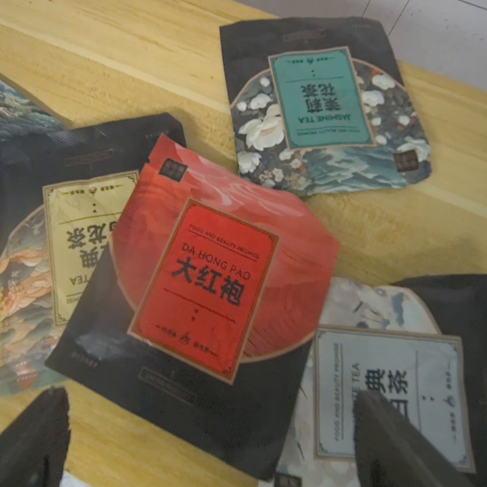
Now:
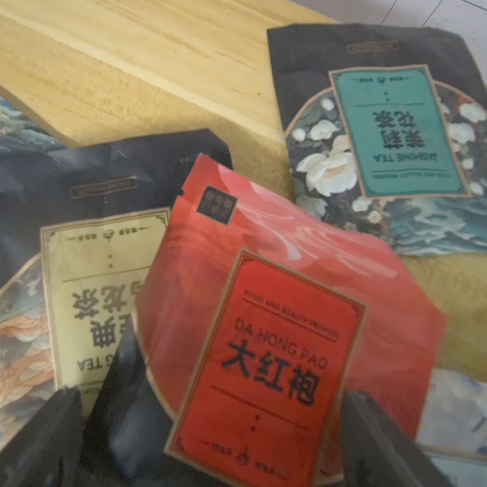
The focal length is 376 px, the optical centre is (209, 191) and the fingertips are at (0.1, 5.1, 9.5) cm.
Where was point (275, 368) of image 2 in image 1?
[211, 277]
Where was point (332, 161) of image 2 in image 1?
[265, 124]
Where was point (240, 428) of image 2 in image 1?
[183, 318]
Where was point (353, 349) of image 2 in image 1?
[270, 266]
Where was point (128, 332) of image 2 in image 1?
[106, 257]
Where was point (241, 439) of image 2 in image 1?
[184, 326]
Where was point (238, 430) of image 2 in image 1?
[182, 319]
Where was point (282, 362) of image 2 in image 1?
[216, 273]
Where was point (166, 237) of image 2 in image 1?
[135, 191]
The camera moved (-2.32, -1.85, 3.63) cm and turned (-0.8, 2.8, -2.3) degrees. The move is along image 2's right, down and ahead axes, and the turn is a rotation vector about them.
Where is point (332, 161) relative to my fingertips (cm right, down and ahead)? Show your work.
Match in image 1: (265, 124)
Lens distortion: small
With the camera's turn undone = (265, 124) rotated by (0.8, -2.8, 2.3) degrees = (249, 121)
Disparity in x = 249 - 332 = -83 px
Pixels from centre = 249 - 209 = 40 px
Depth = (focal length * move right - pixels from centre * move ahead) / disparity = (376 * (-2.32) - 40 * 3.63) / (-83) = (-872.32 - 145.2) / (-83) = -1017.52 / (-83) = 12.3 cm
Right of the camera = (x - centre x) * depth / focal length = (332 - 209) * 12.3 / 376 = 4.0 cm
Down from the camera = (y - centre y) * depth / focal length = (161 - 191) * 12.3 / 376 = -1.0 cm
From the fingertips = (right, down, depth) - fingertips = (4.0, -1.0, 12.3) - (0.1, 5.1, 9.5) = (3.9, -6.1, 2.8) cm
Would closing now pinch that exact spot? no
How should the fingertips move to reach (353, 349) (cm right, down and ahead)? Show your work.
Match in image 1: (270, 266)
Lens distortion: small
With the camera's turn undone = (270, 266) rotated by (0.8, -2.8, 2.3) degrees = (248, 262)
Disparity in x = 248 - 353 = -105 px
Pixels from centre = 248 - 209 = 39 px
Depth = (focal length * move right - pixels from centre * move ahead) / disparity = (376 * (-2.32) - 39 * 3.63) / (-105) = (-872.32 - 141.57) / (-105) = -1013.89 / (-105) = 9.7 cm
Right of the camera: about 3.7 cm
Down from the camera: about 3.8 cm
From the fingertips = (right, down, depth) - fingertips = (3.7, 3.8, 9.7) - (0.1, 5.1, 9.5) = (3.6, -1.3, 0.2) cm
Would closing now pinch that exact spot? maybe
